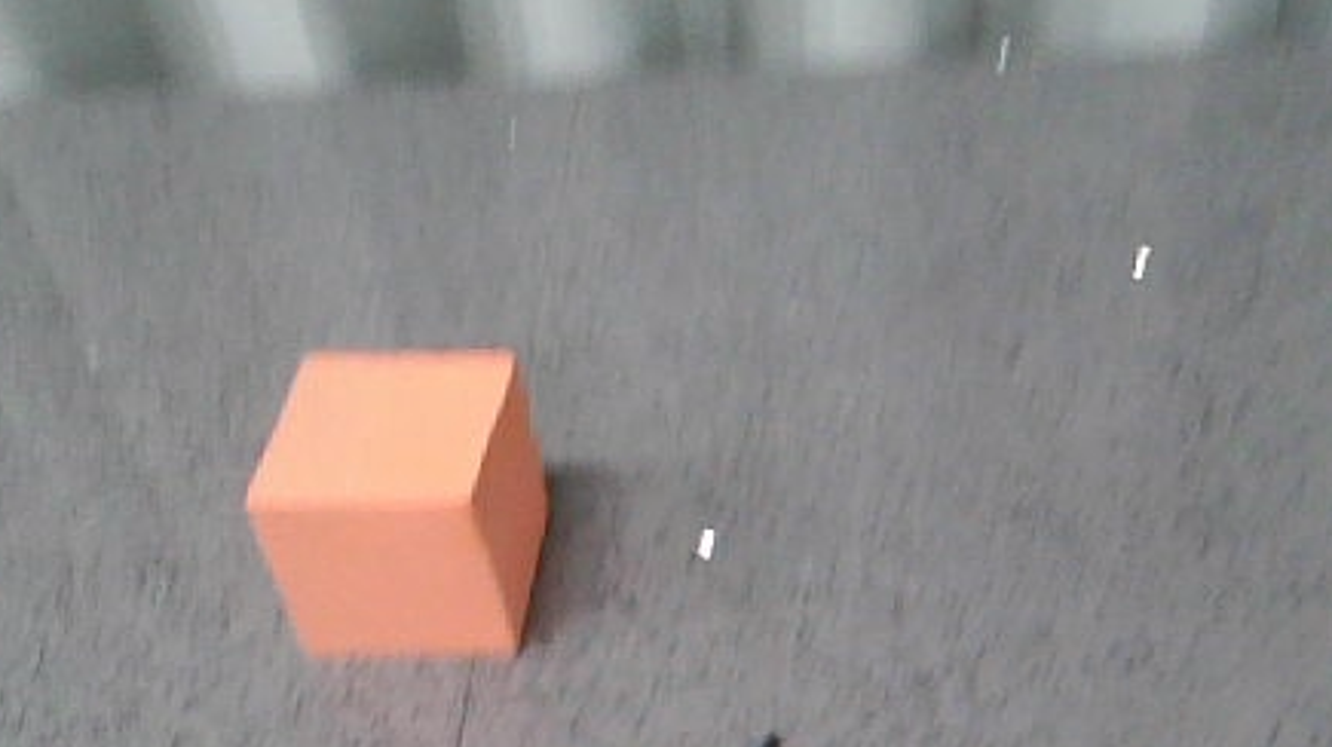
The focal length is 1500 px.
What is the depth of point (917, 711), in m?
0.40
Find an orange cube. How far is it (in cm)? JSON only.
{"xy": [402, 482], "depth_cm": 38.7}
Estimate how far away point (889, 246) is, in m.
0.55
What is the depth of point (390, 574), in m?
0.40
